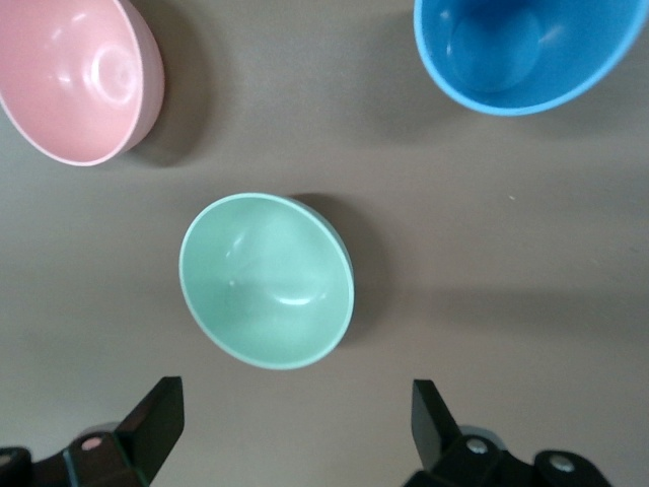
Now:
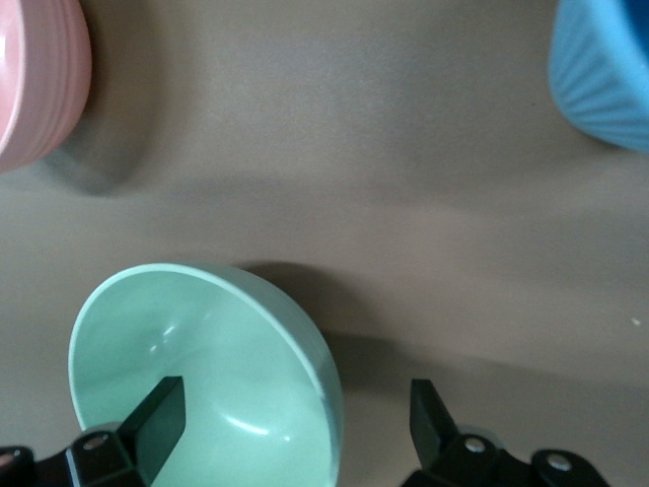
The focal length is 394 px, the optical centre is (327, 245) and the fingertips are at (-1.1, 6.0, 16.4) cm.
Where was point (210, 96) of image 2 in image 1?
[244, 91]
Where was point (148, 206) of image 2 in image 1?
[207, 169]
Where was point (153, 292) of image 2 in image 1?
[229, 216]
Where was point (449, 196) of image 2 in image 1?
[401, 138]
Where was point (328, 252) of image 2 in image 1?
[332, 183]
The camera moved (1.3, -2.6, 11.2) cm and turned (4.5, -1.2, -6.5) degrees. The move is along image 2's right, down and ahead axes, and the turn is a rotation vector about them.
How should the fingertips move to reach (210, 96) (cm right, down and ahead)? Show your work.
Match in image 1: (244, 91)
Lens distortion: small
Corrected for the turn = (244, 91) rotated by (-4.5, 1.2, 6.5) degrees = (270, 119)
Disparity in x = 270 − 210 = 60 px
Pixels from centre = 270 − 327 = -57 px
Depth = (focal length × move right − pixels from centre × move ahead) ÷ disparity = (394 × 1.3 − (-57) × 11.2) ÷ 60 = (512.2 − (-638.4)) ÷ 60 = 1150.6 ÷ 60 = 19.2 cm
Right of the camera = (x − centre x) × depth ÷ focal length = (210 − 327) × 19.2 ÷ 394 = -5.7 cm
Down from the camera = (y − centre y) × depth ÷ focal length = (96 − 245) × 19.2 ÷ 394 = -7.3 cm
Offset = (right, down, depth) − fingertips = (-5.7, -7.3, 19.2) − (-1.1, 6.0, 16.4) = (-4.6, -13.3, 2.8) cm
Would closing now pinch that exact spot? no
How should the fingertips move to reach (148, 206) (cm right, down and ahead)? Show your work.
Match in image 1: (207, 169)
Lens distortion: small
Corrected for the turn = (207, 169) rotated by (-4.5, 1.2, 6.5) degrees = (225, 189)
Disparity in x = 225 − 148 = 77 px
Pixels from centre = 225 − 327 = -102 px
Depth = (focal length × move right − pixels from centre × move ahead) ÷ disparity = (394 × 1.3 − (-102) × 11.2) ÷ 77 = (512.2 − (-1142.4)) ÷ 77 = 1654.6 ÷ 77 = 21.5 cm
Right of the camera = (x − centre x) × depth ÷ focal length = (148 − 327) × 21.5 ÷ 394 = -9.8 cm
Down from the camera = (y − centre y) × depth ÷ focal length = (206 − 245) × 21.5 ÷ 394 = -2.1 cm
Offset = (right, down, depth) − fingertips = (-9.8, -2.1, 21.5) − (-1.1, 6.0, 16.4) = (-8.7, -8.1, 5.1) cm
Would closing now pinch that exact spot? no
